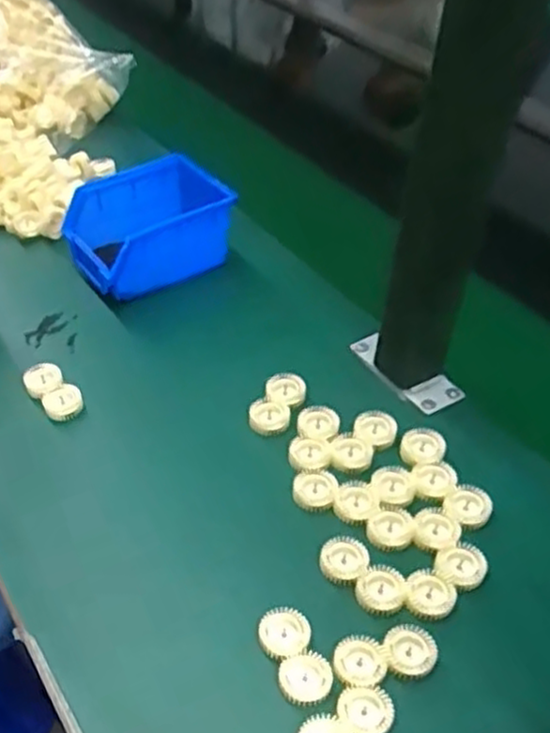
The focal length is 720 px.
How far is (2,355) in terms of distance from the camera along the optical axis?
2.095 feet

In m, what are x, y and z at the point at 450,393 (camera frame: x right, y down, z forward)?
(0.141, 0.025, 0.611)

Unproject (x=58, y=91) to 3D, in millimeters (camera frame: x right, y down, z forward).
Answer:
(-273, -339, 944)

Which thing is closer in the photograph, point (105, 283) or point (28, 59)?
point (105, 283)

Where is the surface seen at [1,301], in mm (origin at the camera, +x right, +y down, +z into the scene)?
(-267, -63, 699)

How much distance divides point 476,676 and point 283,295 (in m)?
0.39

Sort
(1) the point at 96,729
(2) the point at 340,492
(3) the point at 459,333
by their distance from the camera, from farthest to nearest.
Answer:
1. (3) the point at 459,333
2. (2) the point at 340,492
3. (1) the point at 96,729

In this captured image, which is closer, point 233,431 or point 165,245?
point 233,431

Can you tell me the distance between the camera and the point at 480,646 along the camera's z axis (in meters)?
0.44

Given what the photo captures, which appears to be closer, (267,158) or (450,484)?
(450,484)

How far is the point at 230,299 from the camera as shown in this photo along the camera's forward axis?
68.8cm

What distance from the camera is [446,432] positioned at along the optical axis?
0.58 metres

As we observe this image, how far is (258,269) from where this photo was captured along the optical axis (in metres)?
0.73

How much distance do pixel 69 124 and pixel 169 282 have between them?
350 mm

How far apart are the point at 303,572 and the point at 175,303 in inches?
12.12

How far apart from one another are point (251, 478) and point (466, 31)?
1.006 feet

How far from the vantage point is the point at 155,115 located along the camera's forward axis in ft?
2.99

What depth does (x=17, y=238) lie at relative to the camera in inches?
30.48

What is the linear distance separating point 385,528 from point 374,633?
0.08 meters

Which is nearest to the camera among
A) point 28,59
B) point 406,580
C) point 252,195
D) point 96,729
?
point 96,729

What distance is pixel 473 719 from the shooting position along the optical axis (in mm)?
407

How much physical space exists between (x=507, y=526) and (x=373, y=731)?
0.628ft

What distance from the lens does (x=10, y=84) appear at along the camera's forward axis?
925 mm
